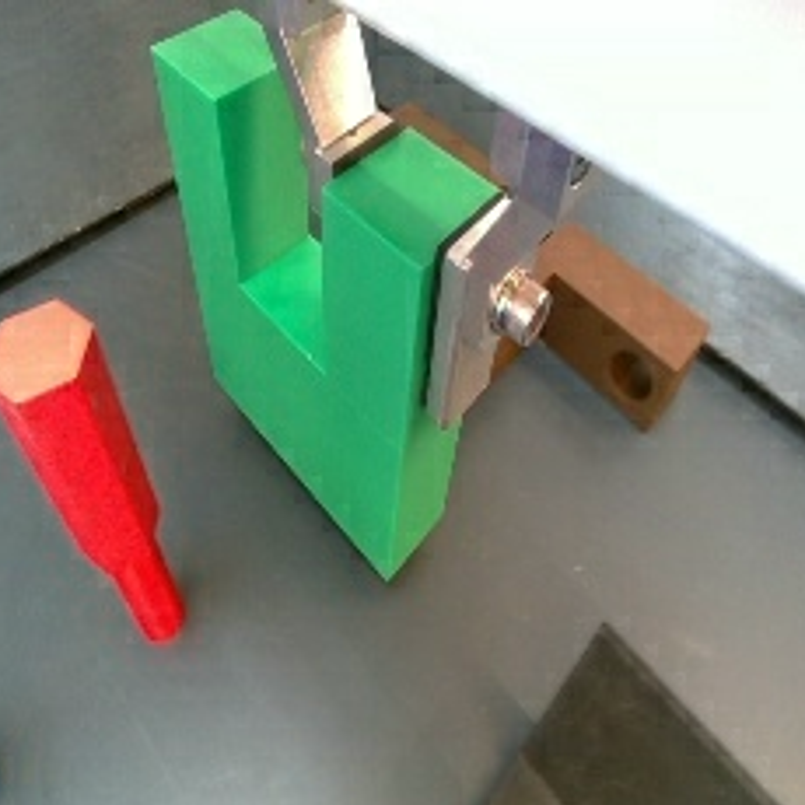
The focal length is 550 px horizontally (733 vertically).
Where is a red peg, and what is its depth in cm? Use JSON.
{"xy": [43, 369], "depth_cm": 11.1}
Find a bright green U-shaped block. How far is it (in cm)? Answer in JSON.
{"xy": [327, 348], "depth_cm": 16.0}
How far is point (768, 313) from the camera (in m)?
0.243
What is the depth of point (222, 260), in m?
0.188
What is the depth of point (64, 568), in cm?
20.0
